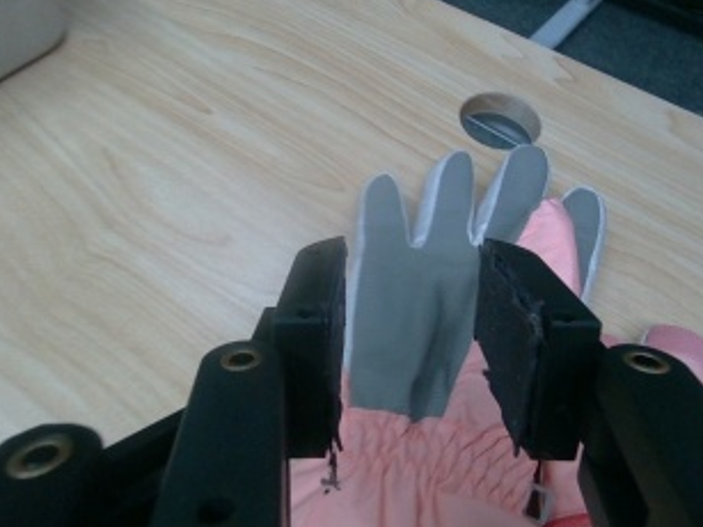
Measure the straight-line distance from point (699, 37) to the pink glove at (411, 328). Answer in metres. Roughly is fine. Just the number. 1.61
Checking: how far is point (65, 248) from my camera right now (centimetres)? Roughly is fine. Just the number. 25
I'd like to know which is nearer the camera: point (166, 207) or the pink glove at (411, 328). pink glove at (411, 328)
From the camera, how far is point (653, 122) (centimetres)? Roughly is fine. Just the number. 30
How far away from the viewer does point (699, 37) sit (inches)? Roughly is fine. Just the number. 52
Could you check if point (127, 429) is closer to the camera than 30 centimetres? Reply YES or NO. YES.
